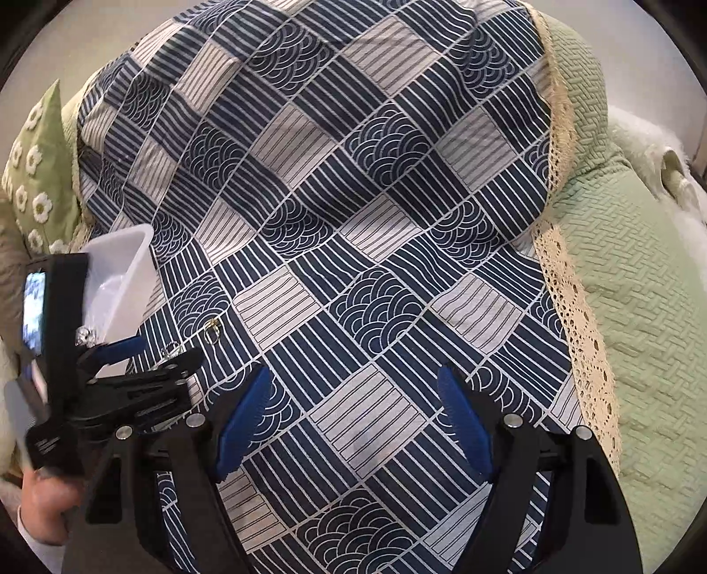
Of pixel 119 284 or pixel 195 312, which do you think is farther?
pixel 119 284

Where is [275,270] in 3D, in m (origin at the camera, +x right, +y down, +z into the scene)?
(-0.086, -0.026, 0.296)

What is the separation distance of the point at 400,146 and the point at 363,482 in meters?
0.308

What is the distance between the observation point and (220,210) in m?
0.315

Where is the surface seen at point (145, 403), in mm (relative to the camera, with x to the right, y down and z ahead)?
(-122, 65, 117)

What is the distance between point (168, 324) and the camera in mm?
269

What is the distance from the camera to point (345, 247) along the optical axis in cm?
31.3

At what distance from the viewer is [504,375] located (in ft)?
0.640

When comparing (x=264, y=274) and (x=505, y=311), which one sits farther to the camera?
(x=264, y=274)

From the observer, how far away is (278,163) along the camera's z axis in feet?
0.904

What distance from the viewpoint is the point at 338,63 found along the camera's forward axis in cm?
20.2

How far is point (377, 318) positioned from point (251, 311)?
0.131 metres

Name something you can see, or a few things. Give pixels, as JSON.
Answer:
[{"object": "pale green quilt", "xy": [641, 287]}, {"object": "green flowered cushion", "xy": [38, 177]}]

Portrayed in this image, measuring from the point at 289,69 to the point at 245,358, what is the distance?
0.985ft

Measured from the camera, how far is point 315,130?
250 mm

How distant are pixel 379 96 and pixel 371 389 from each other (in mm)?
282

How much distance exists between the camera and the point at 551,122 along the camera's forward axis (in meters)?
0.195
